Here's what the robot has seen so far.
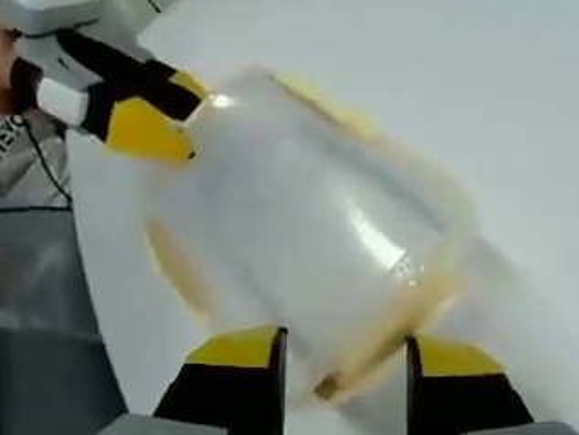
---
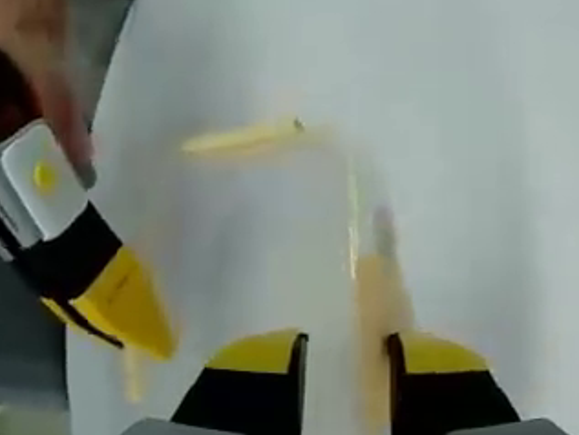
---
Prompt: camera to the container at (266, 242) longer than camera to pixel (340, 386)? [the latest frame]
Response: yes

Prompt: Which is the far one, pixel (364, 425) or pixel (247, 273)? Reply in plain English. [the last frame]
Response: Pixel (247, 273) is further.

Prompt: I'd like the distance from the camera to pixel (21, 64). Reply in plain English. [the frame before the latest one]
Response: Pixel (21, 64) sits about 0.175 m away.

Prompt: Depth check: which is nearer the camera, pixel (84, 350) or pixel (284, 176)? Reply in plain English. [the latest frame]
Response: Pretty sure it's pixel (284, 176).

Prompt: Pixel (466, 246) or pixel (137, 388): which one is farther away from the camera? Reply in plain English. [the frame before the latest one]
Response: Pixel (137, 388) lies farther out.

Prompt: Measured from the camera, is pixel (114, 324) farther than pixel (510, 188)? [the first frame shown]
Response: yes

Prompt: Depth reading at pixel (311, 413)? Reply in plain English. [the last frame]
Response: 0.199 m from the camera.

